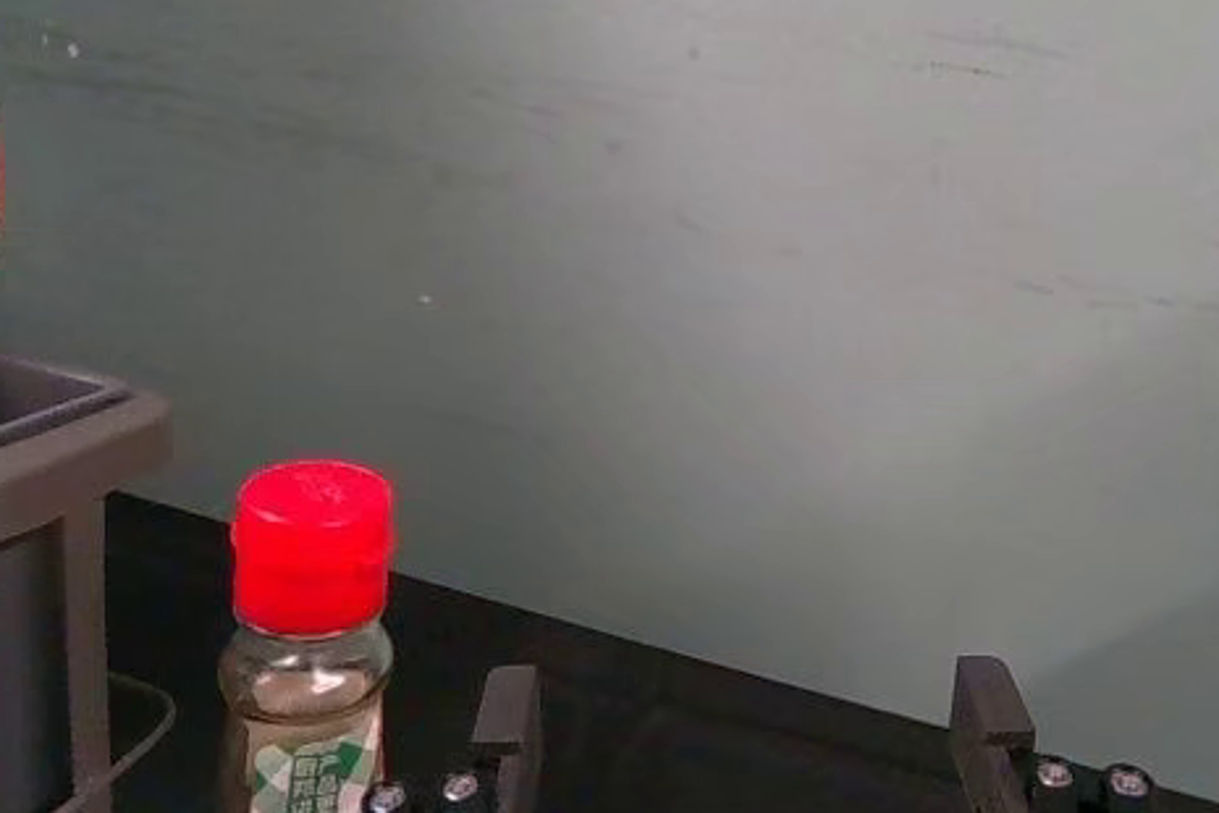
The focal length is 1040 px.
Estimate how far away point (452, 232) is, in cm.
76.8
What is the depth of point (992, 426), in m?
0.700
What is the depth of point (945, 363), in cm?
69.8
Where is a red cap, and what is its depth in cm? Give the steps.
Pixel: (313, 520)
Edge pixels: (314, 462), (314, 633)
Apparent size = 633 - 462 = 171 px
Physical size ≈ 3.3 cm
Depth = focal length × physical size / apparent size = 1040 × 3.3 / 171 = 20.1 cm
